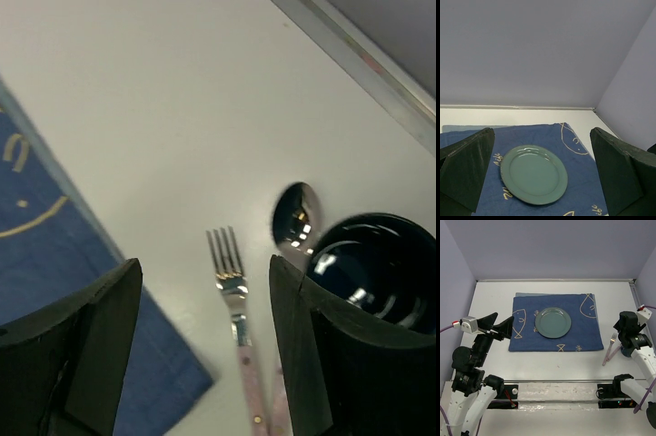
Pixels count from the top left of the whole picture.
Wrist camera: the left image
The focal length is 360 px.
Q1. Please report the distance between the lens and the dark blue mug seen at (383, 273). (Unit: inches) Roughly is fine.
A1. Around 11 in.

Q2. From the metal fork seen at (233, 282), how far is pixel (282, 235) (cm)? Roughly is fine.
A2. Close to 6 cm.

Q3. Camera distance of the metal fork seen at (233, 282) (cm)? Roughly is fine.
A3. Maybe 31 cm.

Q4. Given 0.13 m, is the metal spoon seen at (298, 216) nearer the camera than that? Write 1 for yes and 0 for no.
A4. 0

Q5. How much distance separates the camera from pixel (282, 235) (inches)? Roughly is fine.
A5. Roughly 12 in.

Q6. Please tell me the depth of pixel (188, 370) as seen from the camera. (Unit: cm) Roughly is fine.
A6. Roughly 30 cm.

